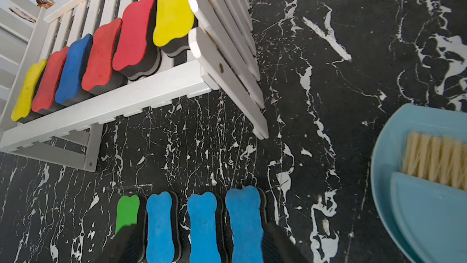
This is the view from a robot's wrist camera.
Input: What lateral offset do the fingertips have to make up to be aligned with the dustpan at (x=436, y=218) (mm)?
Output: right 169 mm
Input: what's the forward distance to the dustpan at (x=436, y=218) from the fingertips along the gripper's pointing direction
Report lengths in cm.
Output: 5.7 cm
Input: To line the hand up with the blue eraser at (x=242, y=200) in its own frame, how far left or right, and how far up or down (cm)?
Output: right 4.1 cm and down 10.4 cm
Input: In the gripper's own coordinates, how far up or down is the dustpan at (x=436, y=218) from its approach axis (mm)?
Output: down 59 mm
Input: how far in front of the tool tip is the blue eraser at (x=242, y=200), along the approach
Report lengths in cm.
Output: 11.1 cm
